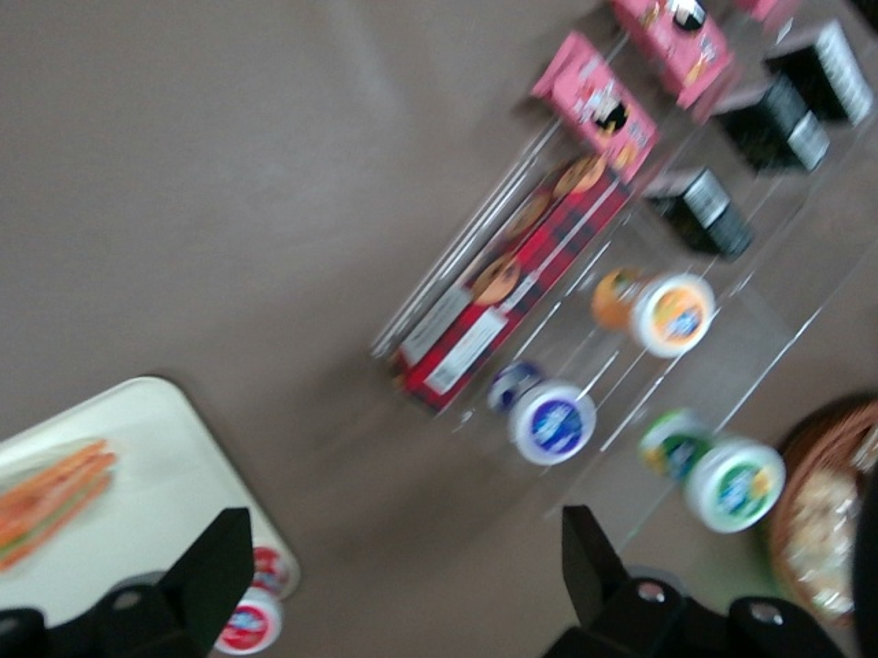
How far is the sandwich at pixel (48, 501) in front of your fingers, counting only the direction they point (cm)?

approx. 25.1 cm

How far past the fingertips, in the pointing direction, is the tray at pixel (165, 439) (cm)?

approx. 32.3 cm

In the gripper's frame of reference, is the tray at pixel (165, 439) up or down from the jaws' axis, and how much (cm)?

9.1 cm down

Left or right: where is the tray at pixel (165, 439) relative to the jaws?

left

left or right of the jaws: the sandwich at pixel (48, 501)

left

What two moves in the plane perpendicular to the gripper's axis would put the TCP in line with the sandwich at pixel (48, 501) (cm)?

31.0 cm left, then 11.8 cm down

